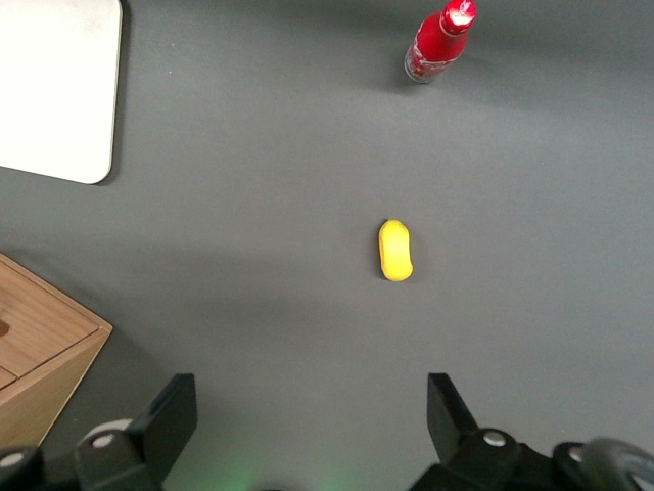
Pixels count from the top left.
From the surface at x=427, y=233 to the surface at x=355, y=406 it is 0.298 m.
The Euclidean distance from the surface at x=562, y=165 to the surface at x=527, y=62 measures 0.144 m.
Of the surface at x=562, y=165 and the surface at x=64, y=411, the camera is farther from the surface at x=64, y=411.
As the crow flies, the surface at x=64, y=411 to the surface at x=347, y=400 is 0.470 m.
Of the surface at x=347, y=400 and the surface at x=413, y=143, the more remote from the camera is the surface at x=347, y=400.
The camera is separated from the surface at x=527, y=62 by 0.510 m.
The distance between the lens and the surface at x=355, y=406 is 0.626 m.
